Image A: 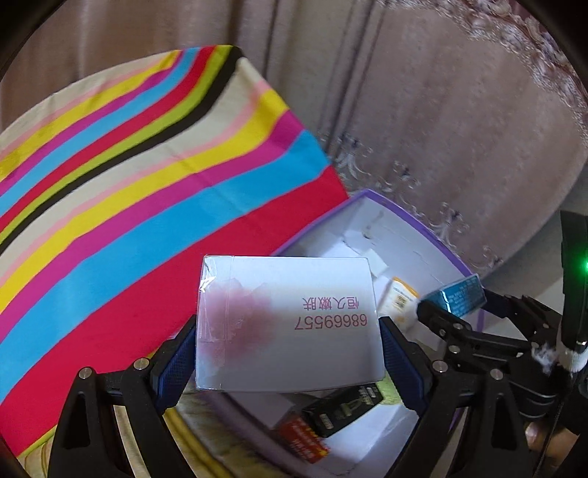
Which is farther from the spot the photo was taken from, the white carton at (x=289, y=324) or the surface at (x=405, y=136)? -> the surface at (x=405, y=136)
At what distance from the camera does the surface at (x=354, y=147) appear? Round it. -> 86 cm
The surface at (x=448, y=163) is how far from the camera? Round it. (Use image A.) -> 65 cm
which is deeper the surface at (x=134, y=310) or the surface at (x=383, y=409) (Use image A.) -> the surface at (x=383, y=409)
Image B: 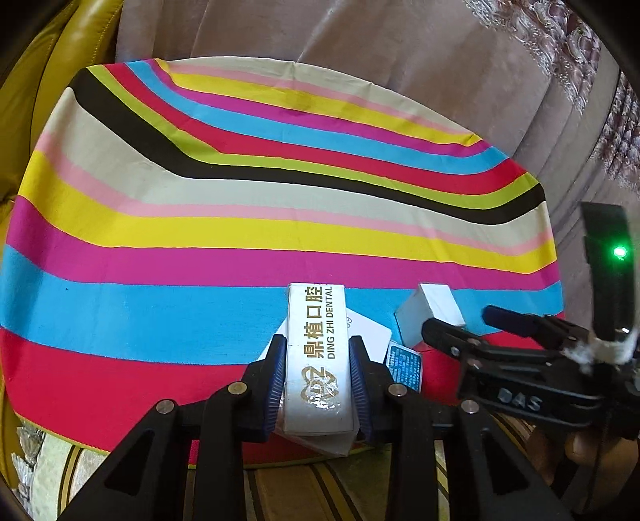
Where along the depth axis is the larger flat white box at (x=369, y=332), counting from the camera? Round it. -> 15 cm
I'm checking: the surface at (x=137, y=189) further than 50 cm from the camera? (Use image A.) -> no
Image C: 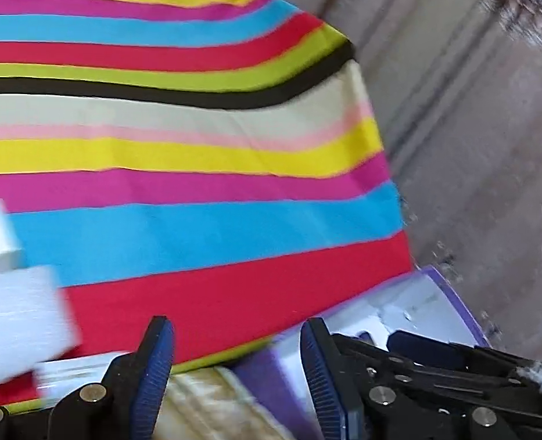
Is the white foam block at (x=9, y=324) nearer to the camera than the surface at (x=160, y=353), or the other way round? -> the surface at (x=160, y=353)
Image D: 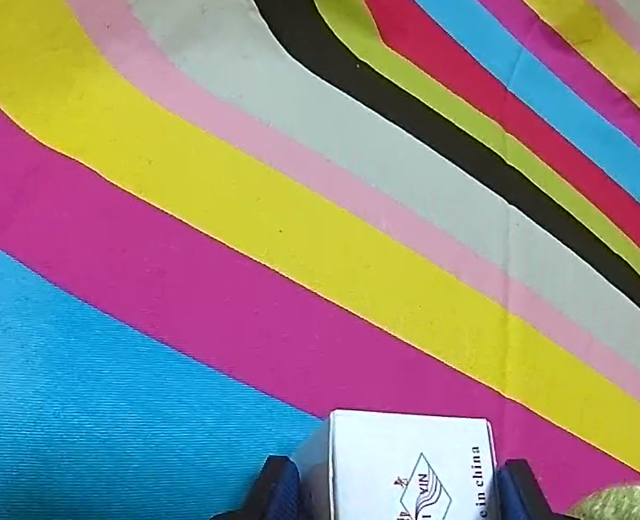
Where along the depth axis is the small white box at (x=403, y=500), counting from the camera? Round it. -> 11 cm
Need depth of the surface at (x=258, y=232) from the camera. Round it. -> 18 cm
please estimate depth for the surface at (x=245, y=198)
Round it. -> 19 cm
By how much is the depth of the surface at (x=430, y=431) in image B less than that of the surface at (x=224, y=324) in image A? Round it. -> 4 cm
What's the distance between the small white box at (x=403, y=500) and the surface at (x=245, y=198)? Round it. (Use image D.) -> 12 cm
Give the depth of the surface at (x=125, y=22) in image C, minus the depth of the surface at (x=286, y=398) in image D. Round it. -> 31 cm
